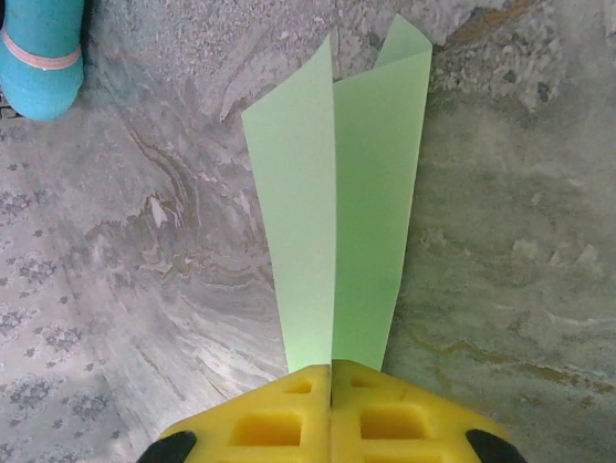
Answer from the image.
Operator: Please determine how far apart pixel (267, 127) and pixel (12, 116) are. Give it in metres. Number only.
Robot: 0.331
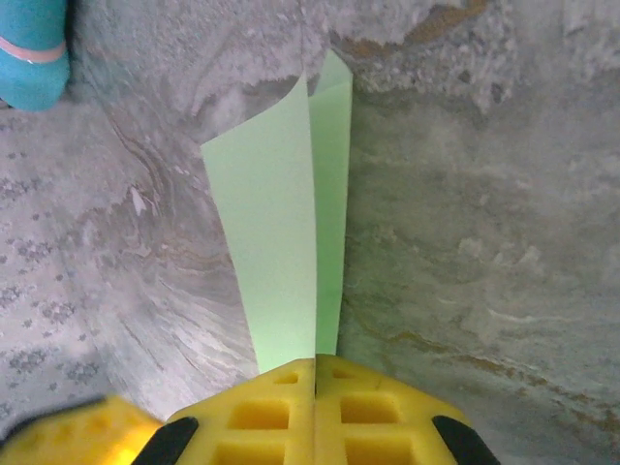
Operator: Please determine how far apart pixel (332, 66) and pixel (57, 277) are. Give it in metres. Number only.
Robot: 0.746
